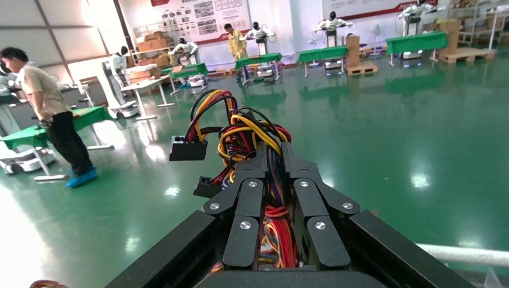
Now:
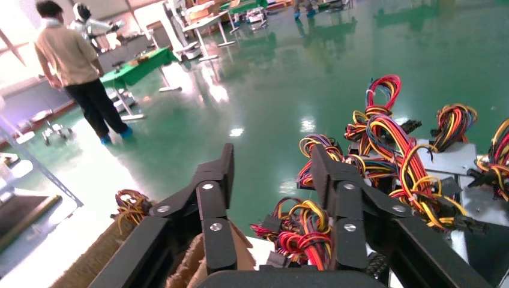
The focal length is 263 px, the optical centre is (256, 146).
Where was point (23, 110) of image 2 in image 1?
out of view
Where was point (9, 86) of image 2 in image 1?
out of view
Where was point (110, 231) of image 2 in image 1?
out of view
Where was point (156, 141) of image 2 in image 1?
[79, 205]
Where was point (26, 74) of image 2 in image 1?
out of view
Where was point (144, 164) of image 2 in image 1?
[61, 233]
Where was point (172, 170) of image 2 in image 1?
[95, 240]
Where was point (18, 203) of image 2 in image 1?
out of view
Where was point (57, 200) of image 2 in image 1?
out of view
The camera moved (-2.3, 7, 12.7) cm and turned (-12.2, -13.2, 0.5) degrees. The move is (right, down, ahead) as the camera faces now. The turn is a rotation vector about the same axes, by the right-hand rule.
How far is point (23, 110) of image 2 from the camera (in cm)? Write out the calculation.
Match in image 1: out of view, so can't triangulate
Depth by eye ≈ 548.9 cm
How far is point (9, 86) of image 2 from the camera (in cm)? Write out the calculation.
Match in image 1: out of view, so can't triangulate
Depth by eye ≈ 532.5 cm
